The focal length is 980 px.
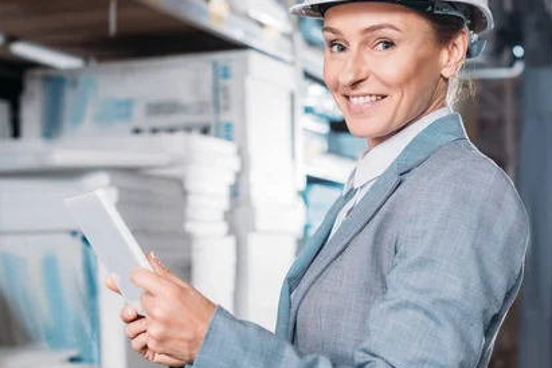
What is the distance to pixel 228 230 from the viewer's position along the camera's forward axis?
2634 mm

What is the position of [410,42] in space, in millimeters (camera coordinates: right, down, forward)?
(177, -187, 1292)

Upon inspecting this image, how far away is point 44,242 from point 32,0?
22.6 inches

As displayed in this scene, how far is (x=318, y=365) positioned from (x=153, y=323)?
20 cm

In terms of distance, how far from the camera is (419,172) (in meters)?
1.27

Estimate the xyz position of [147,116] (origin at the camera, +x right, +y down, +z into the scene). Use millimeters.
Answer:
(-352, -185, 2667)

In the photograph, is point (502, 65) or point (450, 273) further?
point (502, 65)

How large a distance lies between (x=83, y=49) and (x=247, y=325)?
6.40 ft

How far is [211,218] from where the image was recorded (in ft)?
8.16

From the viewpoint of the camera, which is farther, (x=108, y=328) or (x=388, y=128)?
(x=108, y=328)

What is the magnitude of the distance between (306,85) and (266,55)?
54cm

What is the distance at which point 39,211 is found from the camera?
2160mm

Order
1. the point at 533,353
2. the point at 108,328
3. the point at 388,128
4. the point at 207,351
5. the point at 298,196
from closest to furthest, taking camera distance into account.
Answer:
1. the point at 207,351
2. the point at 388,128
3. the point at 108,328
4. the point at 298,196
5. the point at 533,353

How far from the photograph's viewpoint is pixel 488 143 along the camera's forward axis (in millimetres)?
5529

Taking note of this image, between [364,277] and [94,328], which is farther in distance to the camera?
[94,328]

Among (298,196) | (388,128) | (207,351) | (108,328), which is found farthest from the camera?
(298,196)

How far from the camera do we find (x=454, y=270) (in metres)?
1.14

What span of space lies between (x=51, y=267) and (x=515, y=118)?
4.56 m

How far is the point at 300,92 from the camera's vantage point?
299cm

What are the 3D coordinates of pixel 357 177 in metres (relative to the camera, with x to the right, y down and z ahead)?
(0.12, -0.01, 1.45)

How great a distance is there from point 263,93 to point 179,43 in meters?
0.32

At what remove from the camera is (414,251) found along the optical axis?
1.16 meters

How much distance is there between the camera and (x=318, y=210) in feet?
11.3
